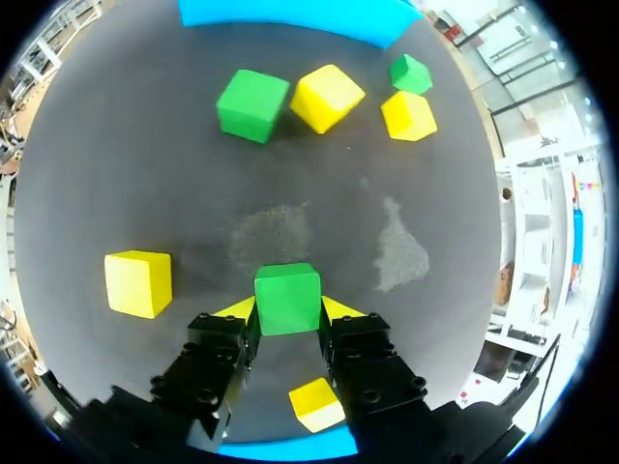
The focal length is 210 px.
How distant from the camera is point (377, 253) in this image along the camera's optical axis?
0.128 m

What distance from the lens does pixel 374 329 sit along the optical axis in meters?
0.070

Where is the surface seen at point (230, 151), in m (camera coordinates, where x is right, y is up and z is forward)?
(-0.039, 0.044, 0.111)

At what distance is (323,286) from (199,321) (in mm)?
74

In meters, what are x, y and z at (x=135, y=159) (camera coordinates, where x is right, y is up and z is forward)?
(-0.106, 0.043, 0.098)

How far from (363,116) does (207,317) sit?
0.516 feet

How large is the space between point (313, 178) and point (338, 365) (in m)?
0.100

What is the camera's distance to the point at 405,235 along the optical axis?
0.436ft

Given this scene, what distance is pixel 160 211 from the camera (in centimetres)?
10.2

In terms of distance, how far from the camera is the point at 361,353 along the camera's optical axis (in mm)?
63

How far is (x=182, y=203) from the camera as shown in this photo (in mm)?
105

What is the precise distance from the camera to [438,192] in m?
0.142

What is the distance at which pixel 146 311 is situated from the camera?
7.1 centimetres

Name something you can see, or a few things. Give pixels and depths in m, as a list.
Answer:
- green cube [288, 295]: 0.087 m

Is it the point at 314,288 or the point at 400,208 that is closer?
the point at 314,288

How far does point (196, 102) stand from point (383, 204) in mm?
145

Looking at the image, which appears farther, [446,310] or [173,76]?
[446,310]

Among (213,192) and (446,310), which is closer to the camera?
(213,192)
